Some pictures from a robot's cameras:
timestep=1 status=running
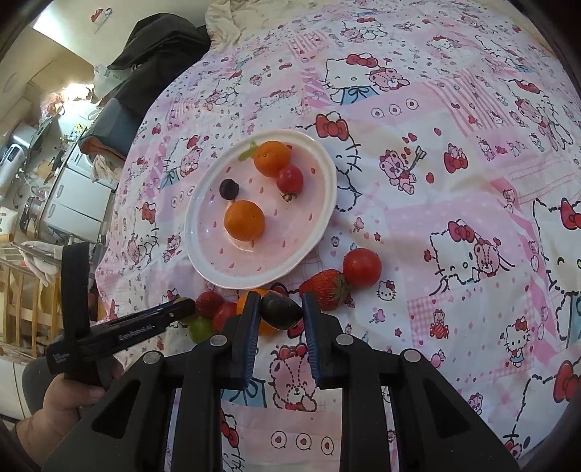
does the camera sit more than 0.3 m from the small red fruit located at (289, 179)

nope

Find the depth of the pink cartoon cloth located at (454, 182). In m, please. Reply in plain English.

0.15 m or so.

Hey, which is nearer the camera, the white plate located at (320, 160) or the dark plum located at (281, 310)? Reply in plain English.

I'd say the dark plum.

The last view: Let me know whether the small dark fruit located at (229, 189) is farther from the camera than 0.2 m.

yep

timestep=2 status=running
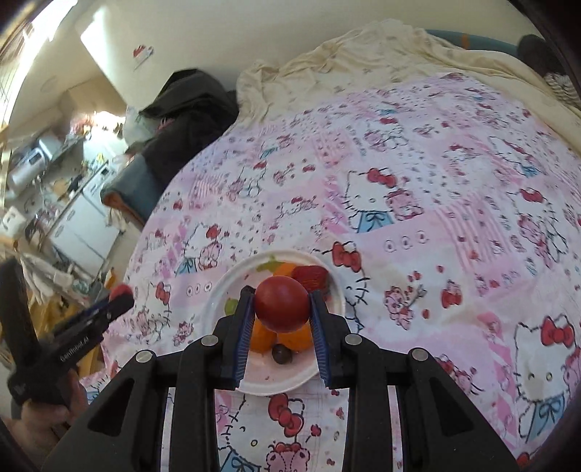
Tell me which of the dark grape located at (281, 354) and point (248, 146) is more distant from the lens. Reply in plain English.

Point (248, 146) lies farther out.

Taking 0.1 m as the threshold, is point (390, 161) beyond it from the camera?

yep

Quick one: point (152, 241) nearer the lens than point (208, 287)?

nope

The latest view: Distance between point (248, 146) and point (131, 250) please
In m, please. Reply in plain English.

They're about 1.82 m apart.

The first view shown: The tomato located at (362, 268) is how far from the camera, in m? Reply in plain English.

I'd say 0.16 m.

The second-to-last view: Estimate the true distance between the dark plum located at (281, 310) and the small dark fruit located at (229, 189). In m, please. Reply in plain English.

Roughly 0.20 m in a straight line.

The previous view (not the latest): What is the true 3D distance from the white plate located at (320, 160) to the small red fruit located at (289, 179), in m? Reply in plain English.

Roughly 0.04 m in a straight line.

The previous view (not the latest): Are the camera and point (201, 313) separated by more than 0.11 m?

yep

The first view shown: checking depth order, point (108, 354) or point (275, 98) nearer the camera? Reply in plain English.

Going with point (108, 354).

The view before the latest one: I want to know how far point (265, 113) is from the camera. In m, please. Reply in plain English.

It's about 0.30 m away.

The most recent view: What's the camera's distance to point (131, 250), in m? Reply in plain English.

Maybe 1.82 m.

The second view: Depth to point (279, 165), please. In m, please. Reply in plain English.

Approximately 0.49 m.

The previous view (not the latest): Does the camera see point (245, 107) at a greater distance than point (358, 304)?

yep

